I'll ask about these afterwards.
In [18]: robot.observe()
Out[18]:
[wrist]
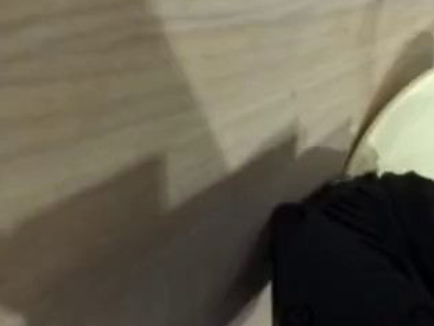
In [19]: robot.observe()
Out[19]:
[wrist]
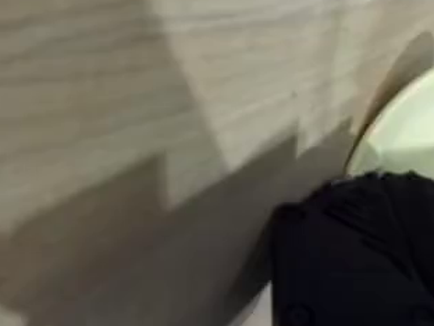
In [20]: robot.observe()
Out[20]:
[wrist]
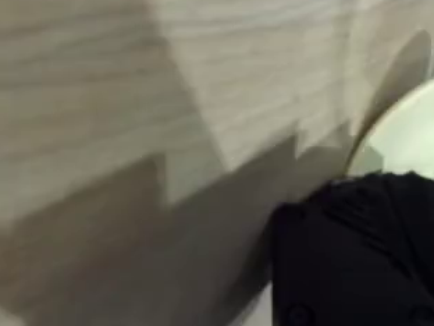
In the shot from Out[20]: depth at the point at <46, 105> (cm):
7
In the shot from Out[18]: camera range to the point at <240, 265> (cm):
15
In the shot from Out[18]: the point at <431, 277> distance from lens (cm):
14
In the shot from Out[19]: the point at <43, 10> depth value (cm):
6
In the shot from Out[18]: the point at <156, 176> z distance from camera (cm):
10
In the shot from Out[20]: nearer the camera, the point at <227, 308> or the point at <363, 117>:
point at <227, 308>
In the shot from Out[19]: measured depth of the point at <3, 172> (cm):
7
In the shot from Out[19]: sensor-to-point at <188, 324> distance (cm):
14
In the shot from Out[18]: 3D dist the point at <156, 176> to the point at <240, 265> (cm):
6
